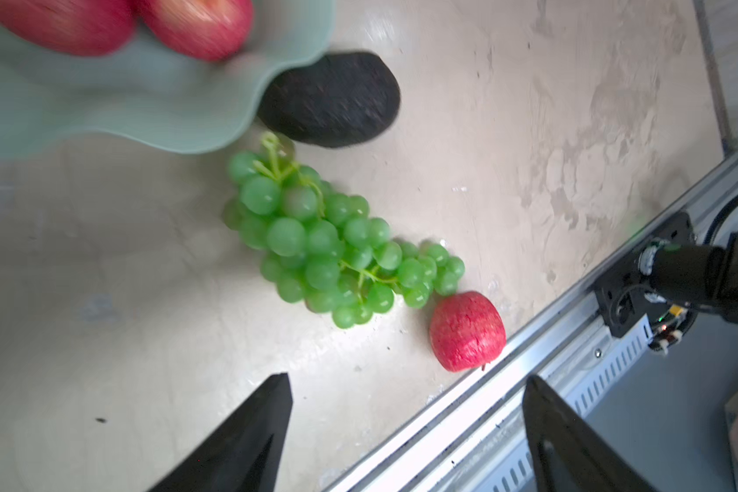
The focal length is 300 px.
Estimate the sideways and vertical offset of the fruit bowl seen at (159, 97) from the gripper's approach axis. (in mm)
136 millimeters left, then 73 millimeters up.

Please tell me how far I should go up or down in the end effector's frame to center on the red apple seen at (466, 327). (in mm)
64 millimeters down.

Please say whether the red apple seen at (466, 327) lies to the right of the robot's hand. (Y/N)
Y.

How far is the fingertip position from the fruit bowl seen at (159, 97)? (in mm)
Approximately 195 millimeters.

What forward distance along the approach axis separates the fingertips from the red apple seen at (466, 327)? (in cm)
Approximately 9.2 centimeters.

